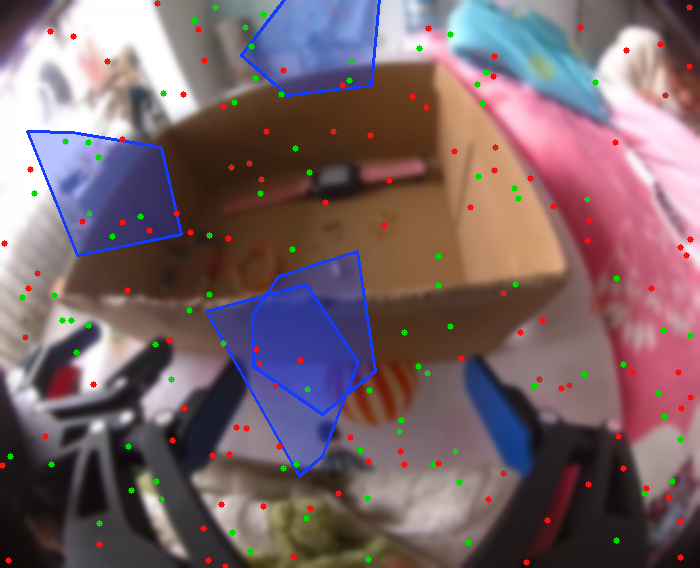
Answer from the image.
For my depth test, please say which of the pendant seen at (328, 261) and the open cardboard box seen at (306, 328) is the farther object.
The pendant
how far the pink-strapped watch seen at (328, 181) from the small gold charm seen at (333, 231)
53 mm
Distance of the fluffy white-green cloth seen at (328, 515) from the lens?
154 mm
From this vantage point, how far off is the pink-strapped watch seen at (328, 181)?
242 mm
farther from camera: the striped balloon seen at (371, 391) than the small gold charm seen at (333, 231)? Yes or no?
No
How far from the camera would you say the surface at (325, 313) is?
88 mm
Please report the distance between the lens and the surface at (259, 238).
244 mm
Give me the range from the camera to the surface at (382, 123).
229 mm
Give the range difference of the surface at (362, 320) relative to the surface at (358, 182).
-147 mm
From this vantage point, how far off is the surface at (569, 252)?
175 mm
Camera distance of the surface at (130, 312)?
102 mm
